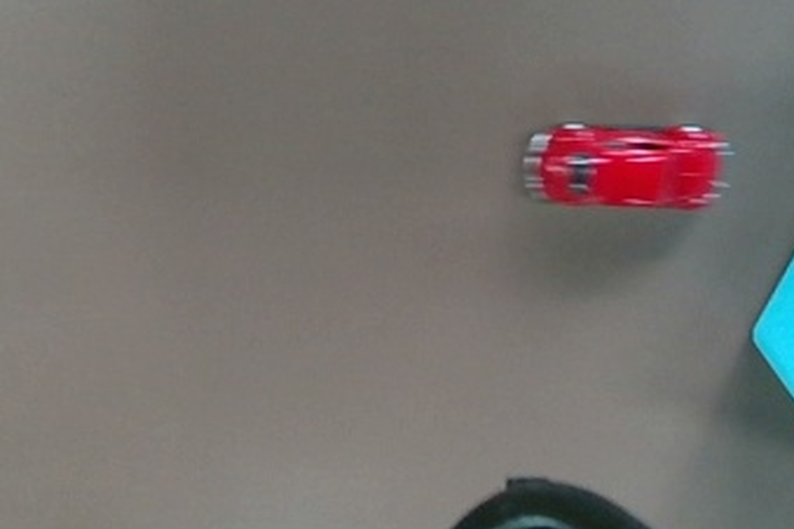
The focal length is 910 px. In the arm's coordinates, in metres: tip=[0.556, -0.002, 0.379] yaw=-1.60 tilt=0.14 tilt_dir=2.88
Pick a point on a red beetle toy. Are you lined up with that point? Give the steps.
Red beetle toy: at (626, 167)
Spot straight below the gripper: (299, 113)
Gap right in the image ≈ 0.178 m
Gap up in the image ≈ -0.028 m
Image right, in the arm's axes = (cos(yaw), sin(yaw)) = (cos(-1.60), sin(-1.60)) = (-0.029, -1.000)
Image up, in the arm's axes = (-sin(yaw), cos(yaw)) = (1.000, -0.029)
Move = gap right × image right + gap up × image up = 0.178 × (-0.029, -1.000) + (-0.028) × (1.000, -0.029) = (-0.033, -0.177) m
Goal = tip + move = (0.556, -0.002) + (-0.033, -0.177) = (0.523, -0.179) m
Distance to move = √((-0.033)² + (-0.177)²) = 0.180 m
Lined up (within 0.02 m)? 0.180 ≥ 0.02, so no
